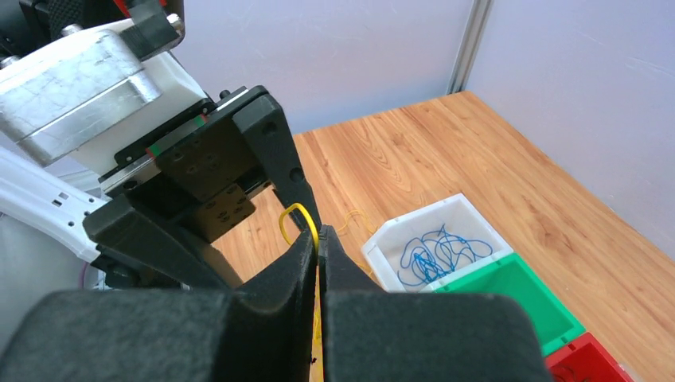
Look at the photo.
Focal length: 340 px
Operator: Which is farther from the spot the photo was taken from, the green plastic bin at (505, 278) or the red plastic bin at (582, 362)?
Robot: the green plastic bin
